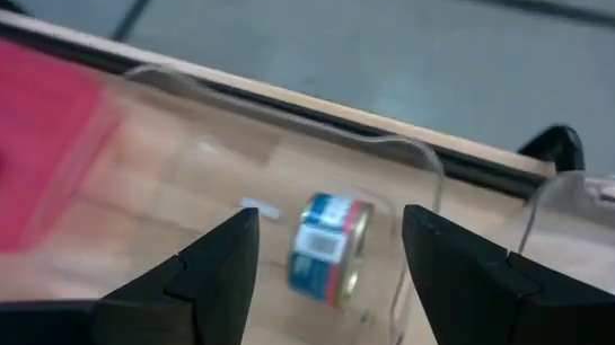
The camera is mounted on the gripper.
> What's the depth to the tin can at (328, 250)?
a. 0.40 m
b. 0.64 m
c. 0.25 m
d. 1.02 m
c
> Determine whether point (569, 236) is positioned at a distance of less than 0.2 m from the camera.
a. Yes
b. No
b
> Next: point (182, 74) or point (406, 10), which is closer to the camera?
a. point (406, 10)
b. point (182, 74)
b
> How far is point (398, 247) from me, looking through this camera?
a. 0.52 m
b. 0.33 m
b
> distance the tin can at (328, 250) and point (406, 10)
a. 1.45 m
b. 0.96 m
a
> Of the two, point (46, 130) and point (485, 229), which one is farther back?
a. point (46, 130)
b. point (485, 229)
a
> Range to point (269, 100)?
a. 0.66 m
b. 0.12 m
c. 0.21 m
d. 0.37 m
d
